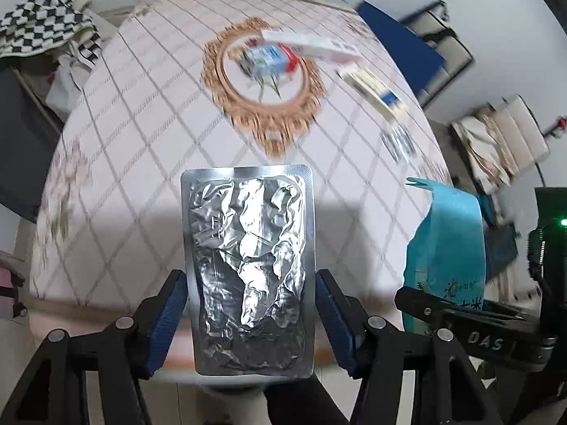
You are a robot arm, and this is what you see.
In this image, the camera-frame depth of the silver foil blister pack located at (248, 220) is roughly 119 mm.
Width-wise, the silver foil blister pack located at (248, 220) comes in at 63 mm.
